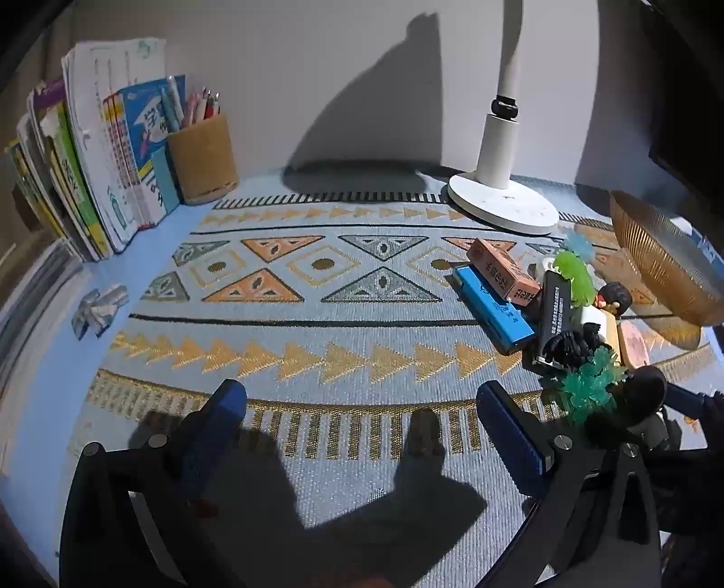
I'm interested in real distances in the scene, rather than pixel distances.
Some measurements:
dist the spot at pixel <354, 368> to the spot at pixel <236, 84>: 420 millimeters.
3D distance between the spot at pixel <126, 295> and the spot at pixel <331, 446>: 241 millimeters.
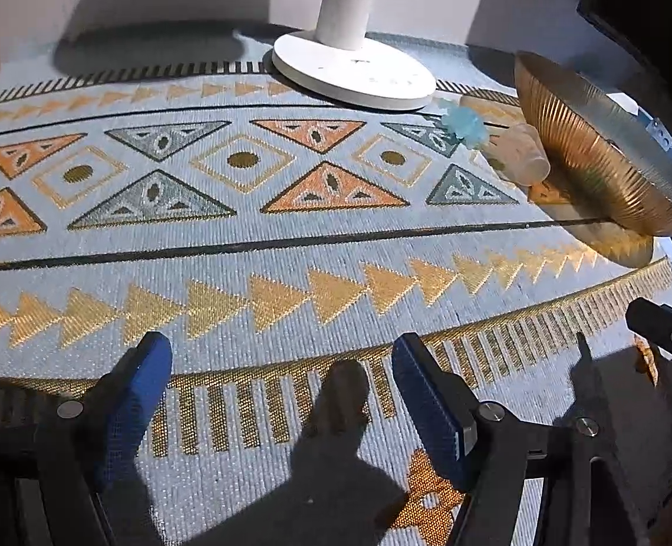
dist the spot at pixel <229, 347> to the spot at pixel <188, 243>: 55 millimeters.
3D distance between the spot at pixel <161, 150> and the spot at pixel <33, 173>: 84 millimeters.
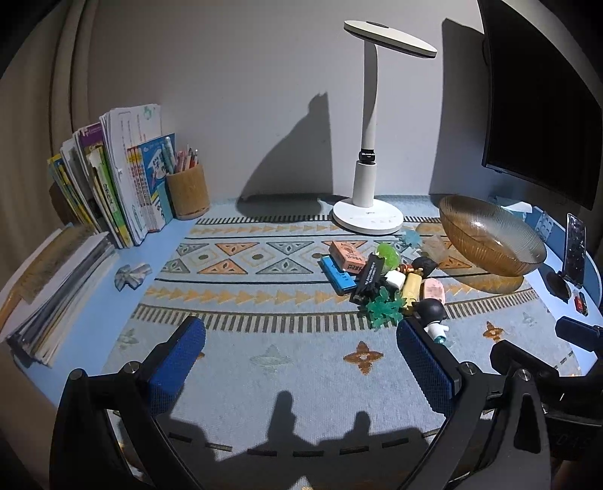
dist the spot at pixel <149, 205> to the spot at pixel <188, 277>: 227 millimeters.
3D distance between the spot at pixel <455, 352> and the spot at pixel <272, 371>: 215 millimeters.
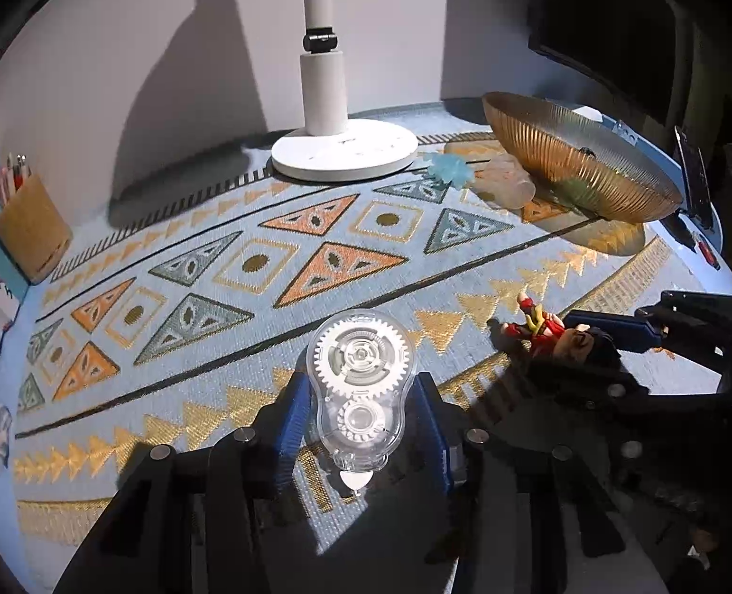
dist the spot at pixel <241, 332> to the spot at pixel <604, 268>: 268 millimeters.
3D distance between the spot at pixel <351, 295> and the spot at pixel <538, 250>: 144 millimeters.
